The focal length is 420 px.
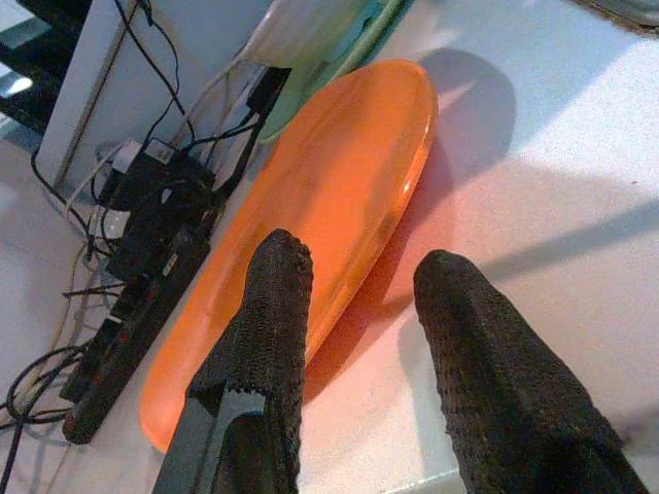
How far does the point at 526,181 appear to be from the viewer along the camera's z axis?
0.114 meters

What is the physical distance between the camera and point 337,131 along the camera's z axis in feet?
0.829

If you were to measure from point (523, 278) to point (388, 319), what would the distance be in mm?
46

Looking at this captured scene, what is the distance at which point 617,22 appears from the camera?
0.364 ft

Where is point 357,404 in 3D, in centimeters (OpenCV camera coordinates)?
(0.9, 4.6, 12.5)

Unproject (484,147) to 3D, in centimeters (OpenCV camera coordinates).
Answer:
(5.2, -3.5, 13.5)

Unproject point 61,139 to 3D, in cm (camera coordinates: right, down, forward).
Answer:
(-39.2, -17.1, 60.0)

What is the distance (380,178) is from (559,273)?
10.3 centimetres

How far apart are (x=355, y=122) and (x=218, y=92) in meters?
0.382

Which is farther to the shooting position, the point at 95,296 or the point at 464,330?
the point at 95,296

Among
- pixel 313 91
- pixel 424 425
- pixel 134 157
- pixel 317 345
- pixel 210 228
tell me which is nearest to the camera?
pixel 424 425

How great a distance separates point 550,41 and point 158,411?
0.273m

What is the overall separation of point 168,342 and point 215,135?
371mm

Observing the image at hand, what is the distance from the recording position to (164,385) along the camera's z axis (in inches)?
10.60

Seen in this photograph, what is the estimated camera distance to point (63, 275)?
604 millimetres

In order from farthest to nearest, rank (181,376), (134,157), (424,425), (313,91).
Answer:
(134,157)
(313,91)
(181,376)
(424,425)

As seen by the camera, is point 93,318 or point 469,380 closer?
point 469,380

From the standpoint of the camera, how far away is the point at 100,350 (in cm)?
43.8

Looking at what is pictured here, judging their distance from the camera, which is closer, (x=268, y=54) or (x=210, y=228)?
(x=268, y=54)

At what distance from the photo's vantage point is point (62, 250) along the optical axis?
620mm

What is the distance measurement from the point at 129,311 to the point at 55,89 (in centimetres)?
37.6

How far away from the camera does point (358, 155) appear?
0.712 feet

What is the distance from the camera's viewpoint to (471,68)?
0.537ft
